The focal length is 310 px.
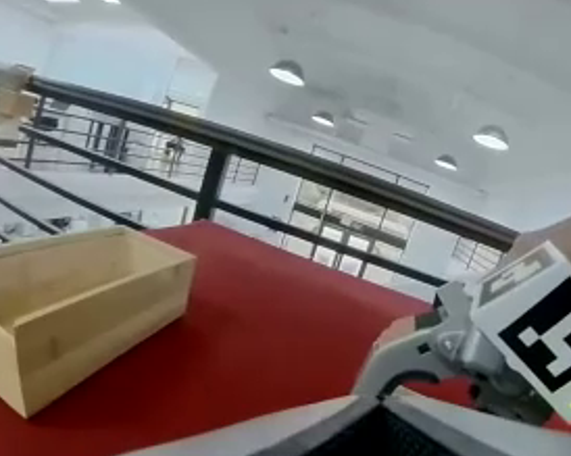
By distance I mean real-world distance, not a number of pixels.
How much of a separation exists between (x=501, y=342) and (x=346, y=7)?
4.725 meters

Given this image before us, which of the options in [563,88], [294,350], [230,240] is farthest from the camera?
[563,88]

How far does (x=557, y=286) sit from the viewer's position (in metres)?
0.115

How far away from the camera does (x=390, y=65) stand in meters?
4.510

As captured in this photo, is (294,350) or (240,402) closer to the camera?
(240,402)

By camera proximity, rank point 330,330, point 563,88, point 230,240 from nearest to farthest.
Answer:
point 330,330 < point 230,240 < point 563,88

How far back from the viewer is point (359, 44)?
4.362 m

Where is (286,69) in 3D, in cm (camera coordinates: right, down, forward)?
(-5.9, -222.2, 423.6)

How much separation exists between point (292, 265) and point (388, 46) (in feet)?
14.997

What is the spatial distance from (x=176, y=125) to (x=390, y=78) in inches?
188.80

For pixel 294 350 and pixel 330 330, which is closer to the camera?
pixel 294 350

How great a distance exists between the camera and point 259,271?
26.26 inches

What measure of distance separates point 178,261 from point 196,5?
512.8 centimetres

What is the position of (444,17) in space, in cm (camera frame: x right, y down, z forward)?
(177.7, -261.3, 305.9)

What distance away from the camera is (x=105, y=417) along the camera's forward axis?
0.738ft

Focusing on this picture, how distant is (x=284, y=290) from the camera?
0.606m

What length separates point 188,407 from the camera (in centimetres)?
26.4

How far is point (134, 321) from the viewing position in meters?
0.311

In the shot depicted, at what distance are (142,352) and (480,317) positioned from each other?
32.1 centimetres

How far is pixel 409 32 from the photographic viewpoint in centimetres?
361.0

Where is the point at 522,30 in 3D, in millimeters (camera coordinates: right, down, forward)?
(2523, -2341, 2552)

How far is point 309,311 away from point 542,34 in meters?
4.062

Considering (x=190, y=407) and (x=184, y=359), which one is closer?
(x=190, y=407)
